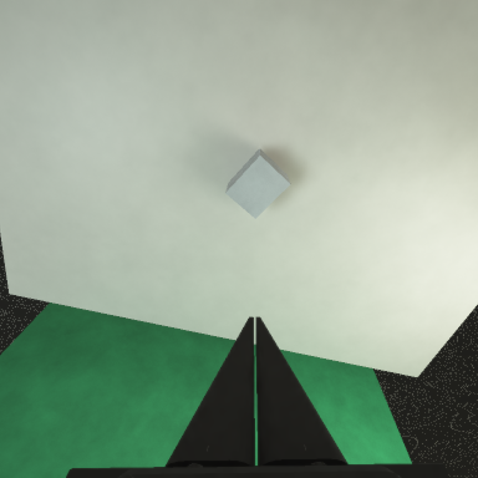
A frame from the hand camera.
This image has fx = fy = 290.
alignment offset from the gripper axis to the spot at (228, 130) = Left 0.036 m / up 0.045 m.
alignment offset from the gripper axis to the spot at (120, 96) = Left 0.189 m / up 0.091 m.
gap fingertips the block = 0.295 m.
the spot at (328, 166) left or right of hand = Right.
approach-axis distance from the gripper tips to the spot at (120, 96) = 0.351 m.
